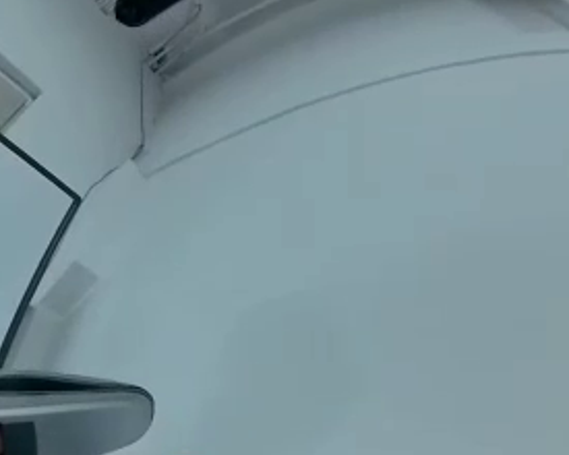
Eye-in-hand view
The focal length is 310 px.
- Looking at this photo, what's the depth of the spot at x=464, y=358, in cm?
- about 38.4 centimeters
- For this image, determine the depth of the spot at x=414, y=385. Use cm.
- about 38.1 centimeters
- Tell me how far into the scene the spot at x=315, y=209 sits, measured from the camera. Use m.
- about 0.674 meters
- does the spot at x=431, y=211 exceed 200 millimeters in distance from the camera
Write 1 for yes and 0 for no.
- 1
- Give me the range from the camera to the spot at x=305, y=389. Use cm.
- about 42.4 centimeters
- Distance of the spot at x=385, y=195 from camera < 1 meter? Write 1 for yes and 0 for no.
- 1
